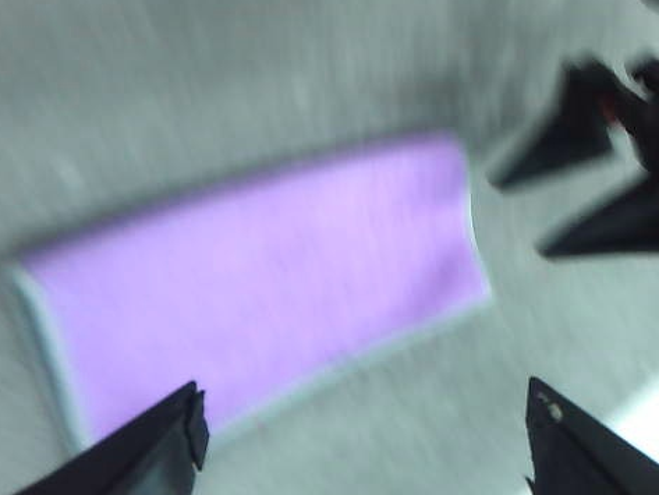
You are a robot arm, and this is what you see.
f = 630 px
How far off is the purple clothes at x=264, y=279 from whoever took this picture in inches? Format: JSON
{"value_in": 12.3}
Do you think the spot at pixel x=399, y=25 or the spot at pixel x=180, y=367 is closer to the camera? Format: JSON
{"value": "spot at pixel x=180, y=367"}
Could you estimate how far the spot at pixel x=396, y=200 is from the camera in inches? Format: JSON
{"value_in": 14.2}
Distance from camera to the spot at pixel x=551, y=144: does it exceed 30 in? Format: JSON
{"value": false}
Range to the spot at pixel x=431, y=170 in inches? Format: JSON
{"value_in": 14.6}
What's the distance from my viewpoint to the spot at pixel x=135, y=420 in inches? Format: JSON
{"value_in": 4.2}
Depth to the spot at pixel x=153, y=363, please. Use inches. Format: JSON
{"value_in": 11.3}
